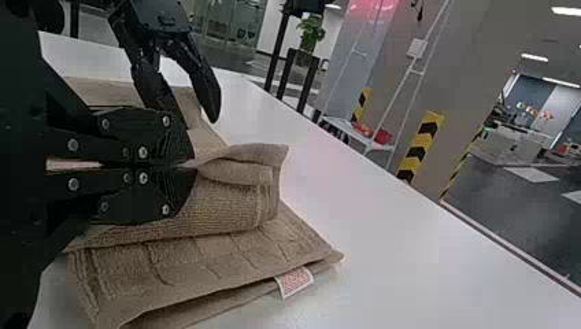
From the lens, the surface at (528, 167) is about 6.5 meters away.
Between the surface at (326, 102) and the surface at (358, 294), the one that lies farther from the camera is the surface at (326, 102).
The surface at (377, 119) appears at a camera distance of 2.4 meters.
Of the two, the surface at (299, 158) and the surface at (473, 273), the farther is the surface at (299, 158).
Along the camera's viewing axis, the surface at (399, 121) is 2.2 meters out.
